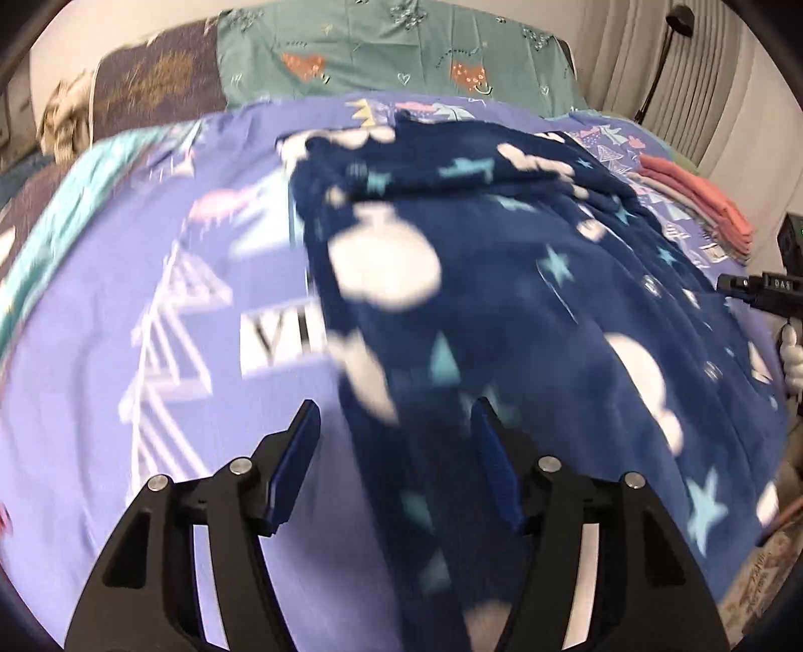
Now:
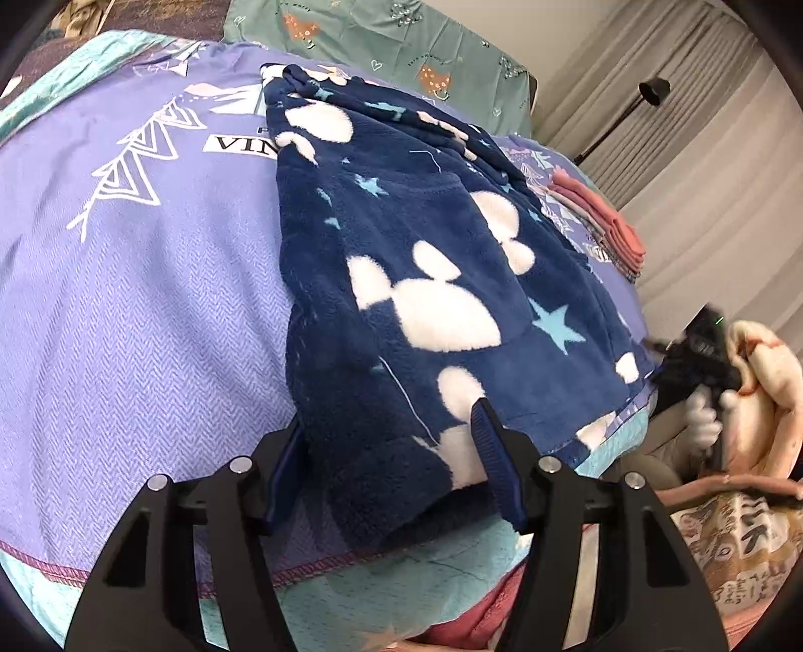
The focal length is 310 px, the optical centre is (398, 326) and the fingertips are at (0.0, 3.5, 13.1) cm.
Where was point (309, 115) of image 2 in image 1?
[368, 252]
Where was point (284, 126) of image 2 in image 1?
[334, 294]
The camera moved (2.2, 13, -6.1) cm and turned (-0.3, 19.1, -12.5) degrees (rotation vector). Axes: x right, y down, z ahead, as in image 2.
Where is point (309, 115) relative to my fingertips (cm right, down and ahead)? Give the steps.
In image 1: (368, 252)
Lens distortion: too large to triangulate
Estimated depth: about 21.7 cm
Right of the camera: about -7.8 cm
Down from the camera: about -18.5 cm
From the fingertips = (right, down, depth) - fingertips = (-7.8, -18.5, 21.7) - (0.0, 3.5, 13.1) = (-7.8, -22.0, 8.6) cm
Between the fingers? no
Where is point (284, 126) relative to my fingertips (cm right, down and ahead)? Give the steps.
In image 1: (334, 294)
Lens distortion: too large to triangulate
Estimated depth: about 20.1 cm
Right of the camera: about -9.3 cm
Down from the camera: about -16.4 cm
From the fingertips = (right, down, depth) - fingertips = (-9.3, -16.4, 20.1) - (0.0, 3.5, 13.1) = (-9.3, -19.9, 7.0) cm
Between the fingers? no
